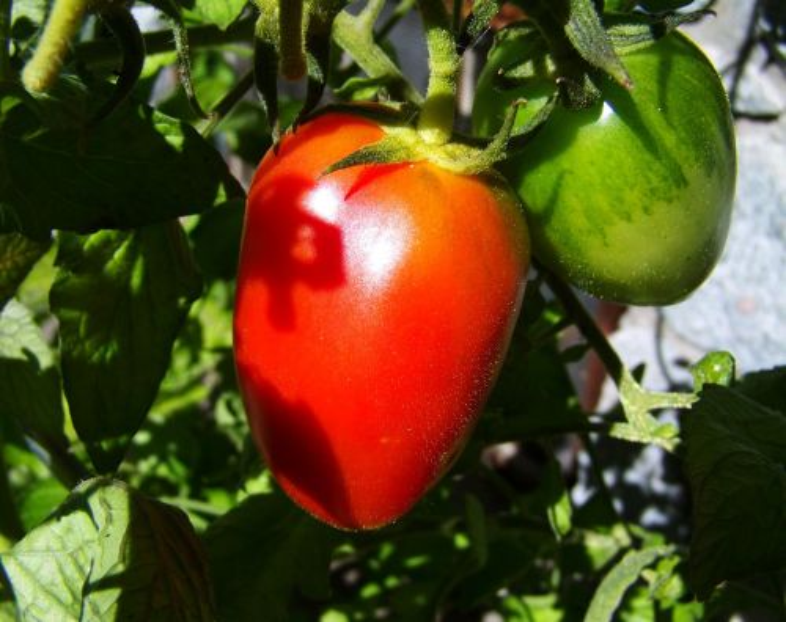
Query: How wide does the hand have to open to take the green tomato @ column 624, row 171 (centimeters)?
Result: about 4.1 cm
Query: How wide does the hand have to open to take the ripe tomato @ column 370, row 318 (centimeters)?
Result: about 4.6 cm
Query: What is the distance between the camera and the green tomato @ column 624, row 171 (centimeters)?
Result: about 30.6 cm
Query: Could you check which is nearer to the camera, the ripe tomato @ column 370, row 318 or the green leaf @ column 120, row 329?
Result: the ripe tomato
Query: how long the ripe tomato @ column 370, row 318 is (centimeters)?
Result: about 6.8 cm
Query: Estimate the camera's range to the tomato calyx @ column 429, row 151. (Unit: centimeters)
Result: about 29.8 cm
